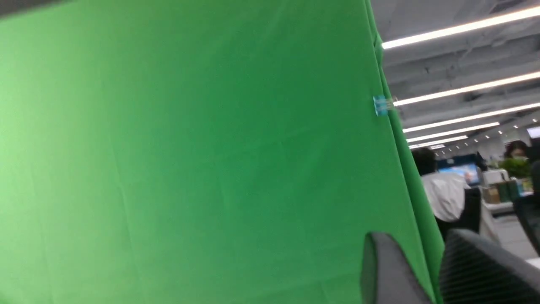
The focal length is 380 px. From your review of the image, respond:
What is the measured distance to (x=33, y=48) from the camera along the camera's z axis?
0.80 meters

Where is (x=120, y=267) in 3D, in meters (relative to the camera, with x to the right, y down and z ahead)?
(-0.299, 0.207, 0.734)

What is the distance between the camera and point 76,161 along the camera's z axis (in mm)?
769

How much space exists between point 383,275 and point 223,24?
76.8 cm

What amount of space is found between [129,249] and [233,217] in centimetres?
21.0

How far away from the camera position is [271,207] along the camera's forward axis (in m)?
0.72

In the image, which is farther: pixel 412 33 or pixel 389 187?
pixel 412 33

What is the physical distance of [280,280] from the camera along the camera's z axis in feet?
2.28

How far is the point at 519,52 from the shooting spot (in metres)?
5.14

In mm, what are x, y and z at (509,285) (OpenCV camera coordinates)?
(50, 27, 83)

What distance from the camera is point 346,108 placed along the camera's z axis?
74.0 centimetres

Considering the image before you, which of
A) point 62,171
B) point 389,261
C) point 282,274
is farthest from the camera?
point 62,171

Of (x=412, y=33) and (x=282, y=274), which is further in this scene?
(x=412, y=33)

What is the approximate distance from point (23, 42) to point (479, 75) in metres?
5.69

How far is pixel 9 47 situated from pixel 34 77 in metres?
0.09

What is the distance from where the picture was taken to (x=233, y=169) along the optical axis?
739 millimetres

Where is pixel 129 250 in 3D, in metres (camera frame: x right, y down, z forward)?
(-0.283, 0.175, 0.736)

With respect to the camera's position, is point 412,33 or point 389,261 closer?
point 389,261

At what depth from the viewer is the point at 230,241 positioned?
71.8cm

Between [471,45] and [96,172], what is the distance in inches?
204.48

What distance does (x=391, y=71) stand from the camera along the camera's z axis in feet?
17.12

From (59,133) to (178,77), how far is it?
0.27 metres

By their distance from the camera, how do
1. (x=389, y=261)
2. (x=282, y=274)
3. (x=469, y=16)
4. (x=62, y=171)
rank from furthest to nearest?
(x=469, y=16), (x=62, y=171), (x=282, y=274), (x=389, y=261)
